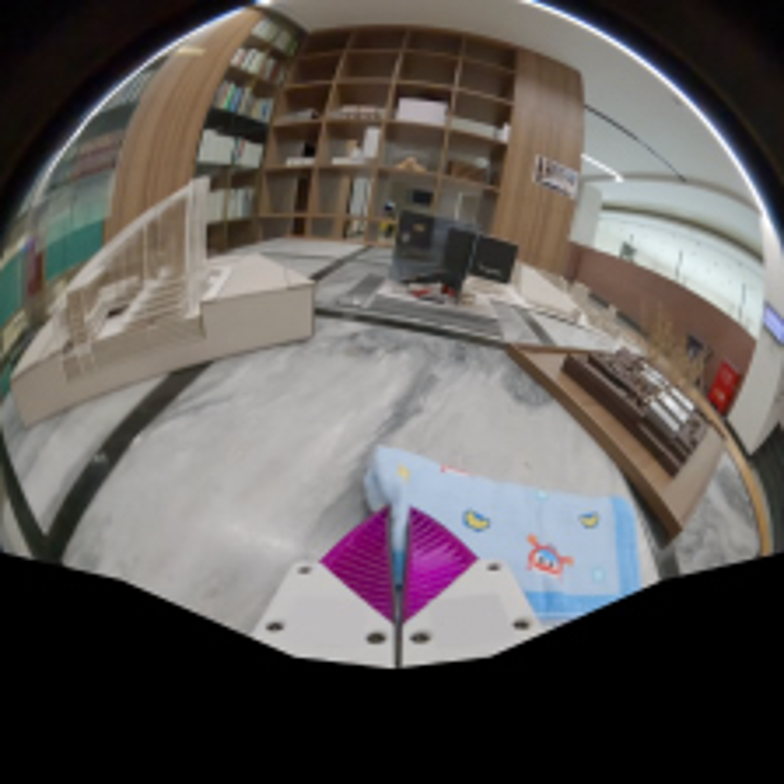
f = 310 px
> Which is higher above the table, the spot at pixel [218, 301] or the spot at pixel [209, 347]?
spot at pixel [218, 301]
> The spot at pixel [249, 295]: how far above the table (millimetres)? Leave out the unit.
83
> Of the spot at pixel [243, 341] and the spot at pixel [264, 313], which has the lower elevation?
spot at pixel [243, 341]
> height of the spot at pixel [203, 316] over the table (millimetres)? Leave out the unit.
66
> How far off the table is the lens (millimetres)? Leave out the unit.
203
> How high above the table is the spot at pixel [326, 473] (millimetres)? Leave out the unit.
0
